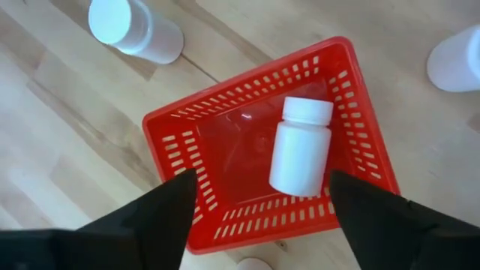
gripper too close to the basket seen at (211, 131). which way should it move sideways, left or right?

right

Determine whether the gripper fingers lie to the left or right of the bottle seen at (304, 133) in image coordinates.

left

Consider the cap seen at (307, 111). Is the basket seen at (211, 131) to its right or its left in the image?

left

Does a forward move of 27 cm take the gripper's fingertips past the basket seen at (211, 131)? Return a boolean.

True

fingertips past the cap seen at (307, 111) after moving the gripper 3 cm forward? Return a boolean.

False

